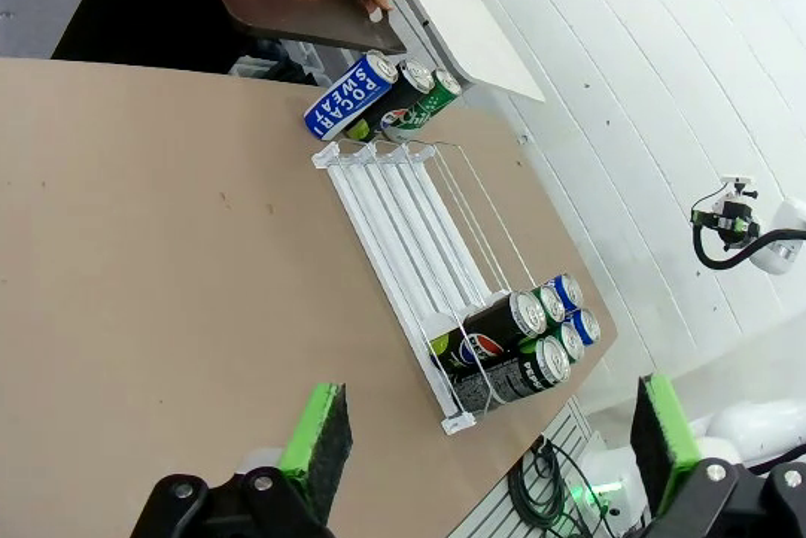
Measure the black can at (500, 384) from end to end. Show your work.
Physical size: about 13.3 cm
Edge pixels: (462, 403), (566, 353)
Size in the image = sqrt((566 - 462)^2 + (403 - 353)^2) = 115 px
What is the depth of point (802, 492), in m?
0.071
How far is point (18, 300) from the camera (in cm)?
32.9
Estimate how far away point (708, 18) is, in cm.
171.8
